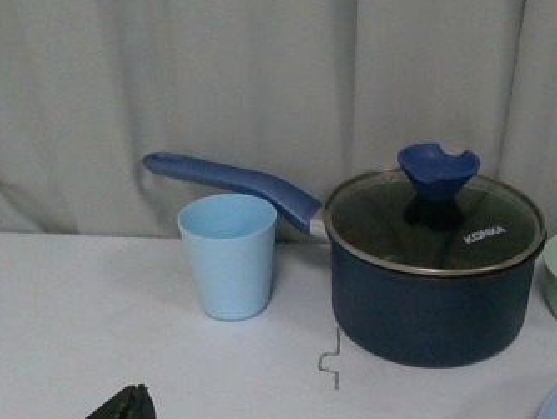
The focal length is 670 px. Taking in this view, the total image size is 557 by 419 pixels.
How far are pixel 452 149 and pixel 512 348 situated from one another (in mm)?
178

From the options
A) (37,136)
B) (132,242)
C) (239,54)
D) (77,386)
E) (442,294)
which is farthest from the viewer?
(132,242)

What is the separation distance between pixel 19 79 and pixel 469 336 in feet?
1.402

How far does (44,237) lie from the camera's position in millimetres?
692

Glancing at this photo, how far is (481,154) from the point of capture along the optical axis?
1.872ft

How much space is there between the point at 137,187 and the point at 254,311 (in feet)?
0.560

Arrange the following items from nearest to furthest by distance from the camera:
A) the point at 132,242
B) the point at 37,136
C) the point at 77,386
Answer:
the point at 77,386 < the point at 37,136 < the point at 132,242

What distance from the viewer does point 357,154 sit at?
580 millimetres

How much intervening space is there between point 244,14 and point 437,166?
19.1 cm

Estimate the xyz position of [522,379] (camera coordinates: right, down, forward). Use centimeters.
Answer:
(18.0, 12.5, 46.9)

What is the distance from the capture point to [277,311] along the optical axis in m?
0.561

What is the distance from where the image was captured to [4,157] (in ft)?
2.112

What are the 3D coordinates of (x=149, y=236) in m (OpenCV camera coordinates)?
(-0.126, 0.027, 0.675)

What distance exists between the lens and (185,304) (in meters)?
0.575

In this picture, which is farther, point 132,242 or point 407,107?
point 132,242

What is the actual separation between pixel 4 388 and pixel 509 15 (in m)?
0.466

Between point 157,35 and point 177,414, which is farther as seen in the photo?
point 157,35

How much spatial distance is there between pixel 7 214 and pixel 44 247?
5.0 cm

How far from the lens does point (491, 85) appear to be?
534 millimetres

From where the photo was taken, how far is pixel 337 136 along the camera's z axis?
57.7 centimetres

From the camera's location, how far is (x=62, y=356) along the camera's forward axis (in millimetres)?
524

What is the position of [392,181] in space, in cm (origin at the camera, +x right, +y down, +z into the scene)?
(9.6, -2.4, 55.4)

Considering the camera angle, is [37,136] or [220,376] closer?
[220,376]
